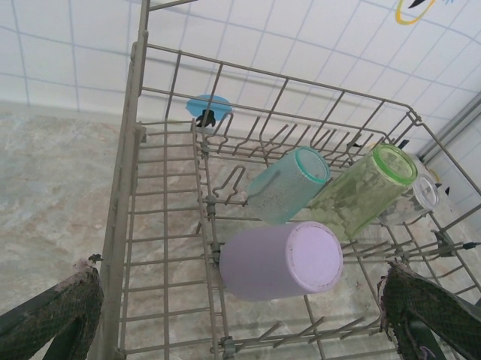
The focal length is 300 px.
**In image coordinates where x increases rightward, what sign, negative or positive, does the horizontal displacement from the lime green cup near x=364, y=191 to the lavender cup near x=278, y=261 have?**
Negative

**Tap the teal cup near x=289, y=184 on its left side, camera view. Does the teal cup near x=289, y=184 end up farther or closer, relative to the lime green cup near x=364, y=191?**
Closer

**With image rows numbered from the top starting at zero, is the row number of the lavender cup near x=278, y=261 smaller than that of the lime green cup near x=364, y=191?**
No

**To crop the lime green cup near x=364, y=191 out of the photo while keeping the lavender cup near x=278, y=261, which edge should you trim from: top or bottom?**
Top

